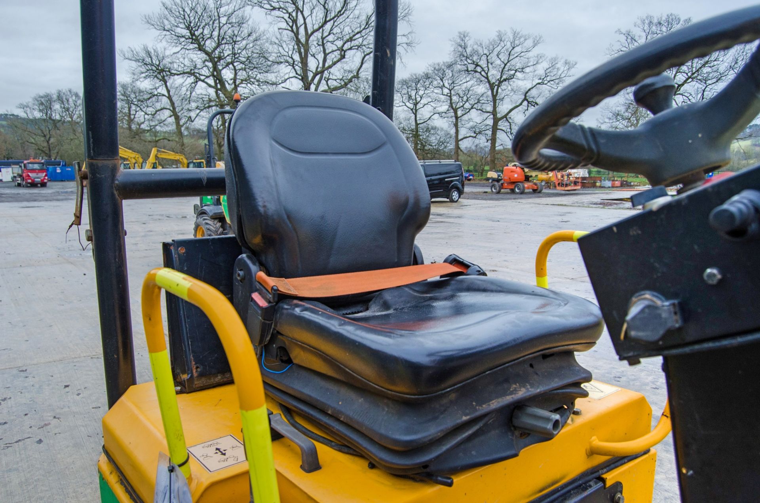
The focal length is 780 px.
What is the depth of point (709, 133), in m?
0.892
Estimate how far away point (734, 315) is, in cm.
77.6
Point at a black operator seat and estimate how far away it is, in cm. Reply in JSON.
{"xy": [369, 225], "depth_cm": 152.1}
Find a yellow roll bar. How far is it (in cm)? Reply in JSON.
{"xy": [595, 441], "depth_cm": 126.7}
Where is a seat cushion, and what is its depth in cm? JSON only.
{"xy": [435, 333], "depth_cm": 112.8}
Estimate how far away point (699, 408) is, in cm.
89.8
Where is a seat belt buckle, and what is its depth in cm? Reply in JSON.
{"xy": [260, 319], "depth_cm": 131.5}
